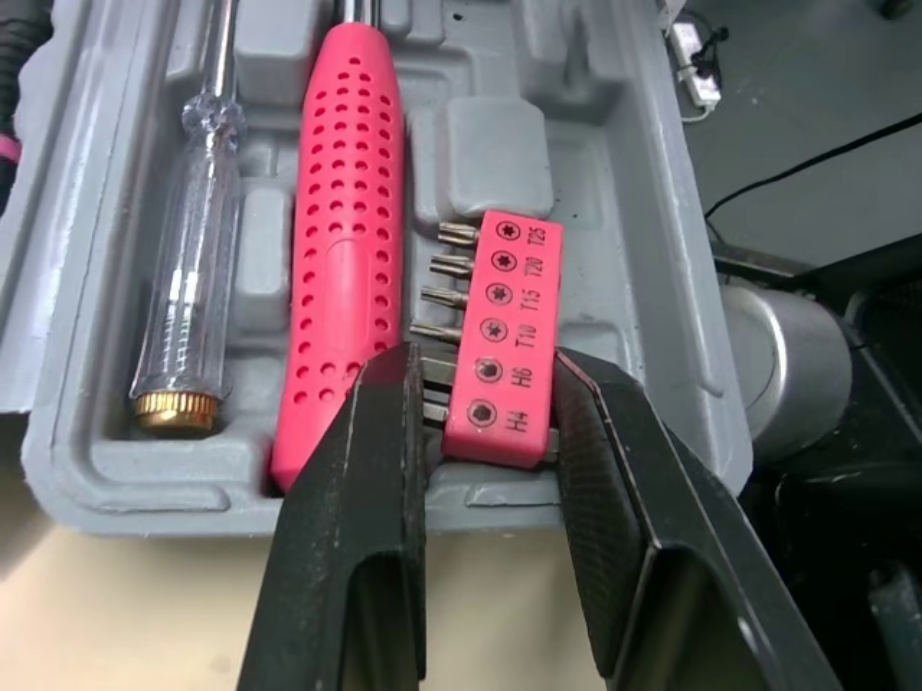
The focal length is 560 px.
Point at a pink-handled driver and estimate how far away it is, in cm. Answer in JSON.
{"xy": [347, 245], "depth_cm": 10.2}
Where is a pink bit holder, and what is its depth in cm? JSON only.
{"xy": [497, 339], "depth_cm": 9.4}
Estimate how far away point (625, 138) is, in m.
0.134
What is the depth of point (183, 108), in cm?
11.9
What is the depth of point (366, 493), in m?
0.061
